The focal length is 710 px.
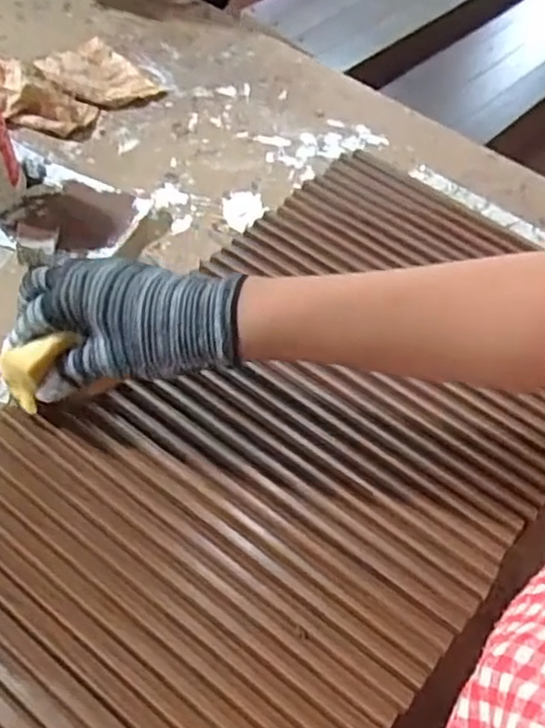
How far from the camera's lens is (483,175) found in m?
0.837

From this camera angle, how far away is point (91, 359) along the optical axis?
16.31 inches

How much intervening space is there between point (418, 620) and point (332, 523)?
0.240ft

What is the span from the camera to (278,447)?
0.464 meters

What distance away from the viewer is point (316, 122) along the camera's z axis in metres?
0.861

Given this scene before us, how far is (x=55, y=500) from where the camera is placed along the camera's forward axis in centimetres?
42.3

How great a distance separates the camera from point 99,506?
42.3 cm

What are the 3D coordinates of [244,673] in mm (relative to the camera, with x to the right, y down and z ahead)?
(-15, 164, 375)

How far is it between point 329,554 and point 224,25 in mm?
775

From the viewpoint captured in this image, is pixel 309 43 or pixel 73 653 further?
pixel 309 43

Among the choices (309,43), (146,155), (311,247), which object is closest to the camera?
(311,247)

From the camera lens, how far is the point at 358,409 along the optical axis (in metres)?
0.489

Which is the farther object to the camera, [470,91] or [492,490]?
[470,91]

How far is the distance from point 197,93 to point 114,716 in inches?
28.17

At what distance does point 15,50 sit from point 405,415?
709 millimetres

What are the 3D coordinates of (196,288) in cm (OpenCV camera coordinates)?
(-4.3, -4.3, 40.3)

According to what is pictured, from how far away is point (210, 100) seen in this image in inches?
33.84

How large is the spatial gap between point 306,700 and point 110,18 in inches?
34.46

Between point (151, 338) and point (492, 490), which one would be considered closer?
point (151, 338)

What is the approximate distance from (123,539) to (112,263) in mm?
162

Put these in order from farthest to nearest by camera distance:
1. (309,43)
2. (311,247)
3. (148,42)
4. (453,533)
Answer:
(309,43) → (148,42) → (311,247) → (453,533)

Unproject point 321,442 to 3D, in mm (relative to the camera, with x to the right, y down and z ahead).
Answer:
(32, 52, 470)

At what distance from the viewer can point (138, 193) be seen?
754 mm
